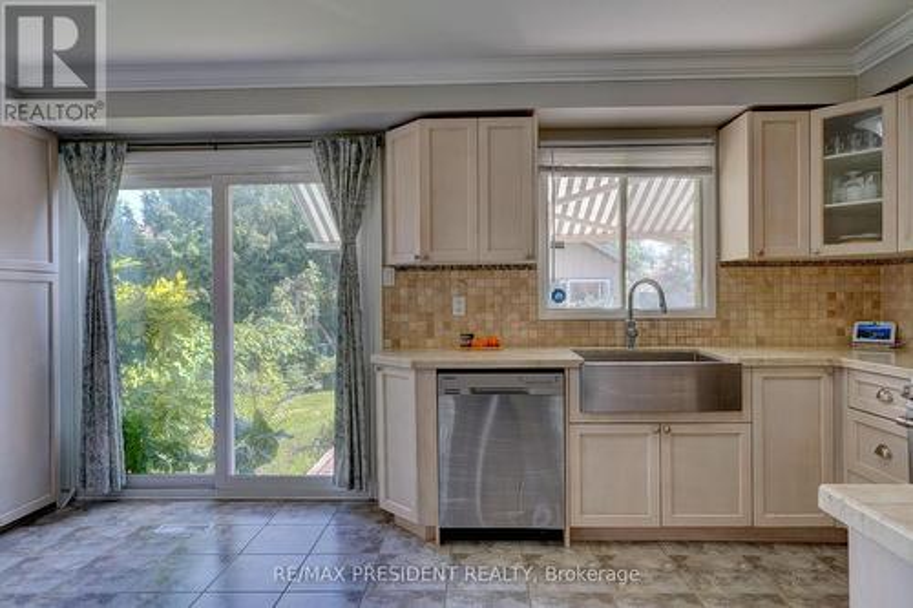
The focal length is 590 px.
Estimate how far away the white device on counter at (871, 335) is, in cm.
315.9
